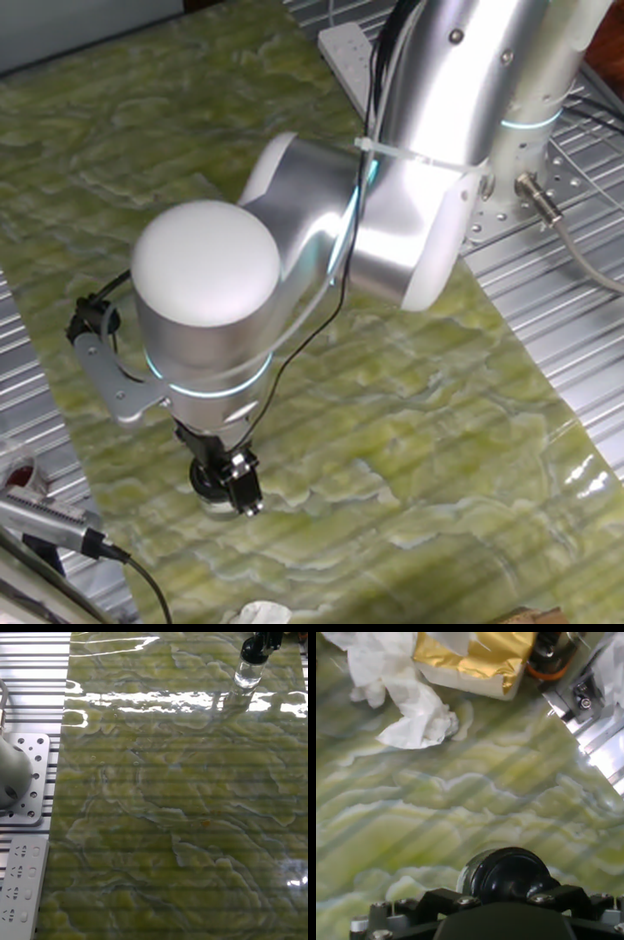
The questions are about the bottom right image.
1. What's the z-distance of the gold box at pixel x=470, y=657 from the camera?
Around 33.1 cm
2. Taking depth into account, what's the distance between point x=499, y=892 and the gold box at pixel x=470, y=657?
Around 20.5 cm
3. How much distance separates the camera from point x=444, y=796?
Around 38.1 cm
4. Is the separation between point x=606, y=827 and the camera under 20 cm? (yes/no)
No
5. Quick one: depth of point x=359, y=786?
Around 38.4 cm
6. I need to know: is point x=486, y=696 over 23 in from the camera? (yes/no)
No
